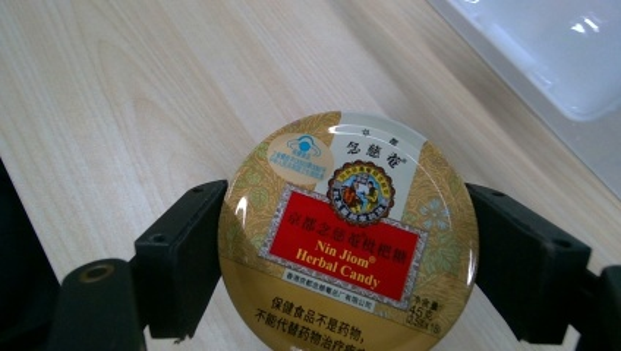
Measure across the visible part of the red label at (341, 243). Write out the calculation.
Actual size ≈ 3.1 cm
Edge pixels: (280, 221), (409, 268)
Apparent size = √((409 − 280)² + (268 − 221)²) = 137 px
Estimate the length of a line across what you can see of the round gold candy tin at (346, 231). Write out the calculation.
Actual size ≈ 5.8 cm
Edge pixels: (220, 231), (476, 231)
Apparent size = 476 − 220 = 256 px
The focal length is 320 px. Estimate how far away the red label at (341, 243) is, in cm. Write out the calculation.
Depth = focal length × actual size ÷ apparent size = 320 × 3.1 ÷ 137 = 7.2 cm
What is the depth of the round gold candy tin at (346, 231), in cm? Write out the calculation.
Depth = focal length × actual size ÷ apparent size = 320 × 5.8 ÷ 256 = 7.2 cm
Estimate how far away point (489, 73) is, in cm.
16.5
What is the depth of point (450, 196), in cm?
7.3
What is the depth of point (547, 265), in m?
0.06
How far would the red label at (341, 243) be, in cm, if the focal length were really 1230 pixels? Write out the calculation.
Depth = focal length × actual size ÷ apparent size = 1230 × 3.1 ÷ 137 = 27.8 cm
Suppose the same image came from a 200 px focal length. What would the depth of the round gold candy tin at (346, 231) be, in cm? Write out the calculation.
Depth = focal length × actual size ÷ apparent size = 200 × 5.8 ÷ 256 = 4.5 cm
